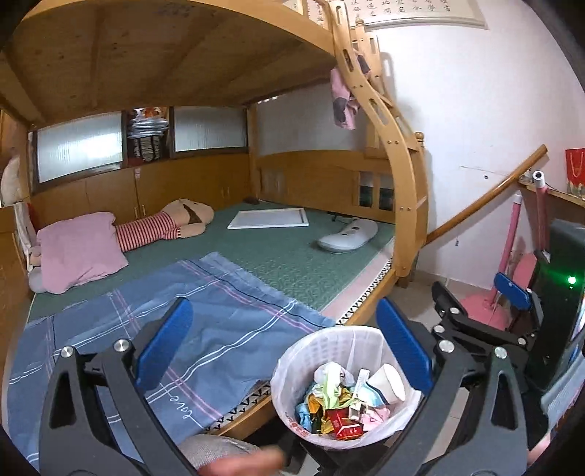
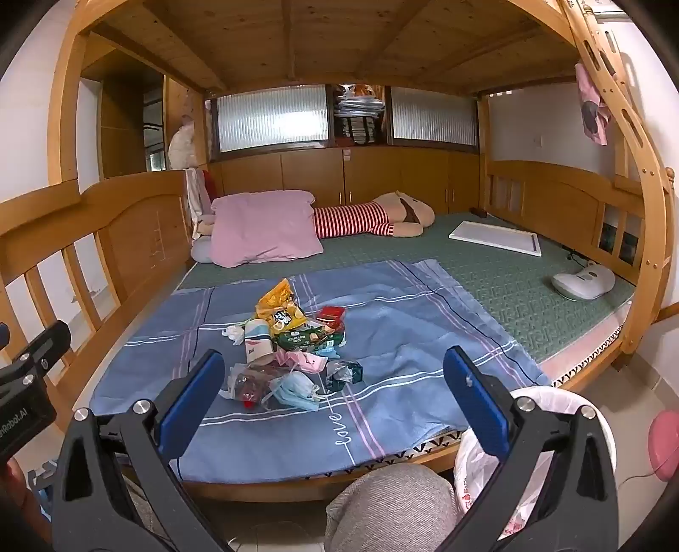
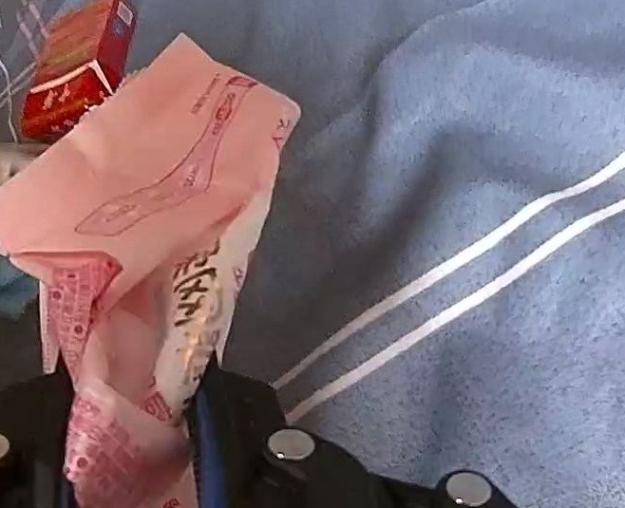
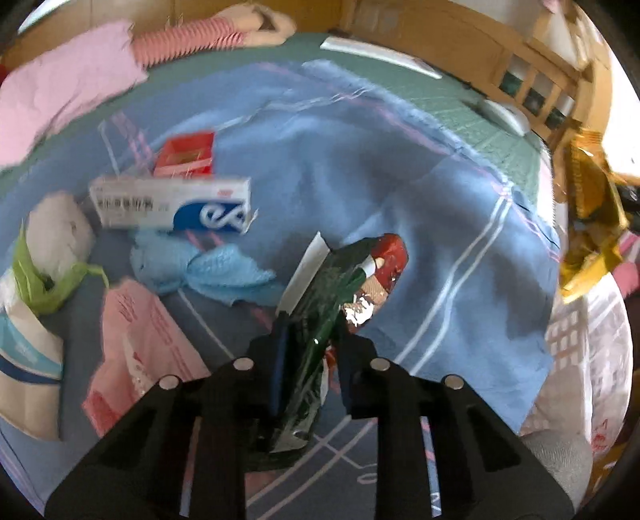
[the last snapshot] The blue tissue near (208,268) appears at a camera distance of 14 centimeters.
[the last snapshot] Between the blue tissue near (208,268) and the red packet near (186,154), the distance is 12 centimeters.
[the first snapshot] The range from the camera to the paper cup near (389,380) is 33 centimeters.
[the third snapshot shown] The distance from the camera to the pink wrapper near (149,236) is 11 centimeters.
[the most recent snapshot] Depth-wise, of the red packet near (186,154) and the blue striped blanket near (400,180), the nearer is the red packet.
